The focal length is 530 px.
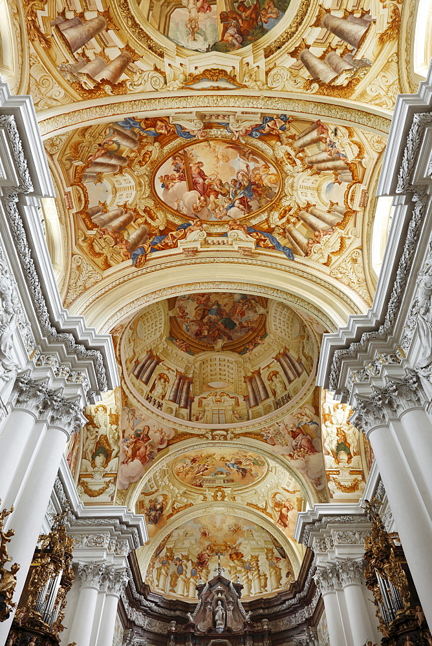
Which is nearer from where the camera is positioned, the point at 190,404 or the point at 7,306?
the point at 7,306

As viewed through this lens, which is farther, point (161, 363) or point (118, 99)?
point (161, 363)

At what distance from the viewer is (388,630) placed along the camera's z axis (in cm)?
976

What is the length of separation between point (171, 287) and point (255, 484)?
10.5 metres

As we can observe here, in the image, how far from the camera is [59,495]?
533 inches

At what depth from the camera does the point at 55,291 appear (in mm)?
10797

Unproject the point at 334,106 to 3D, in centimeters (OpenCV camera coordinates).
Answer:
(249, -457, 1113)

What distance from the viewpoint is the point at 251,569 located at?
2164 centimetres

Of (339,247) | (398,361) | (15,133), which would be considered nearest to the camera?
(15,133)

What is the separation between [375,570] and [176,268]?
8.59 meters

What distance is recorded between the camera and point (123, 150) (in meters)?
12.7

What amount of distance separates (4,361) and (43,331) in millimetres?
1667

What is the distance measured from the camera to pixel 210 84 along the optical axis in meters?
11.4

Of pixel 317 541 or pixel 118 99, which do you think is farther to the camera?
pixel 317 541

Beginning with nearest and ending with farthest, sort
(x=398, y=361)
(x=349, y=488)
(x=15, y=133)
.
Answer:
(x=15, y=133) → (x=398, y=361) → (x=349, y=488)

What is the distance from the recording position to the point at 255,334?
1820 cm

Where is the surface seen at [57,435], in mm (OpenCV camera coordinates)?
(-3020, 2143, 10070)

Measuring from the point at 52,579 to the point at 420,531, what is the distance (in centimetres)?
694

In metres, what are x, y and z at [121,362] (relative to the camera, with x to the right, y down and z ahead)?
(-2.95, 1.24, 16.44)

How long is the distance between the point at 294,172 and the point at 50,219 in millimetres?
6103

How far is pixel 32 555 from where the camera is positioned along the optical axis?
873cm

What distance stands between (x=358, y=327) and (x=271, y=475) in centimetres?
1090

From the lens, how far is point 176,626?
19141mm
